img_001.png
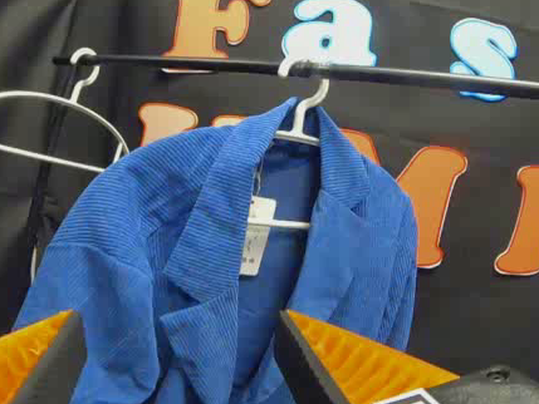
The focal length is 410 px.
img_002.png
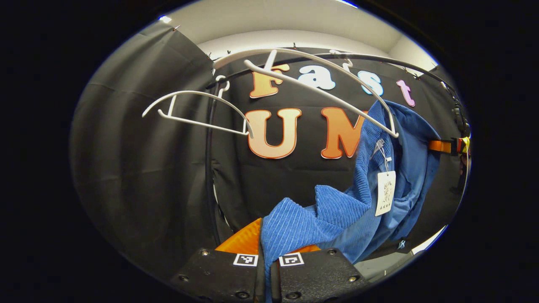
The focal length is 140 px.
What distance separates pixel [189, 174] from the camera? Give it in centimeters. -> 64.7
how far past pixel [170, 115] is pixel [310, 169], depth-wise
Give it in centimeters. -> 46.1
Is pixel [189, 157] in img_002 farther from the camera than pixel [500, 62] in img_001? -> No.
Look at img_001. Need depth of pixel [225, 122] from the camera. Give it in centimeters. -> 88.3
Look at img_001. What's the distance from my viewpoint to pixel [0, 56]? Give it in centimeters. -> 71.8
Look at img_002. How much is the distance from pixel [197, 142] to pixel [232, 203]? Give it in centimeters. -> 50.1
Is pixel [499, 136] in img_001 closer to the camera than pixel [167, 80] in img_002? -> No.
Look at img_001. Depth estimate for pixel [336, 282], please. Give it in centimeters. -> 38.6
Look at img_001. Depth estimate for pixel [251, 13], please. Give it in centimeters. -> 87.0
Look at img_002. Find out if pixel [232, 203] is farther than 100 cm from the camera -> No.
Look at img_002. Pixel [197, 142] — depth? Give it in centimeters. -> 73.6
